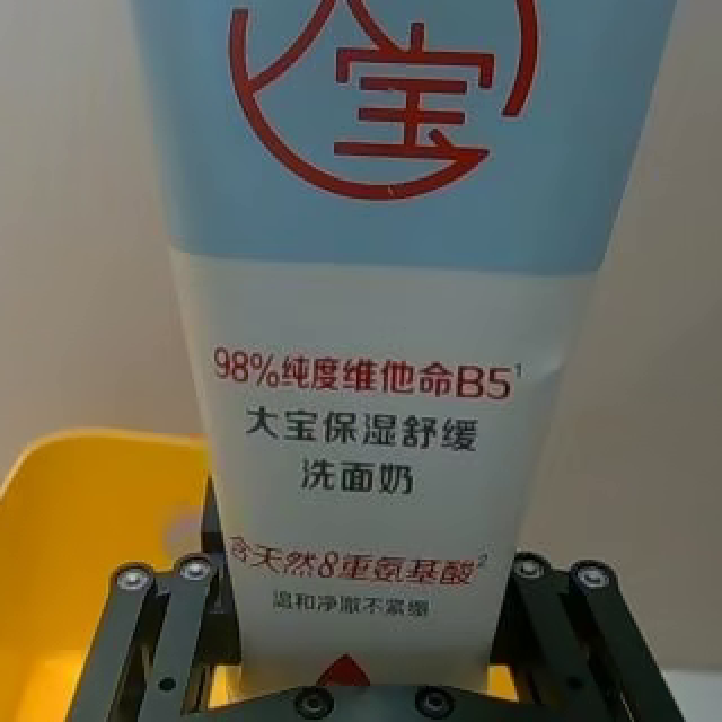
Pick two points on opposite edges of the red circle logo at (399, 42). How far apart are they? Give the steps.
Real size ≈ 2.9 cm
Edges: (229, 42), (538, 42)
Size in the image = 538 − 229 = 309 px
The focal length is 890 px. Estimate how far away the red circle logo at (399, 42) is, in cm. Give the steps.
Depth = focal length × real size / size in the image = 890 × 2.9 / 309 = 8.4 cm
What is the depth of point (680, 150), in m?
0.392
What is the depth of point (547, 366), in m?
0.109
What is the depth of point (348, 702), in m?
0.121
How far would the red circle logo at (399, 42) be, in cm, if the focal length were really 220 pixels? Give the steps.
Depth = focal length × real size / size in the image = 220 × 2.9 / 309 = 2.1 cm
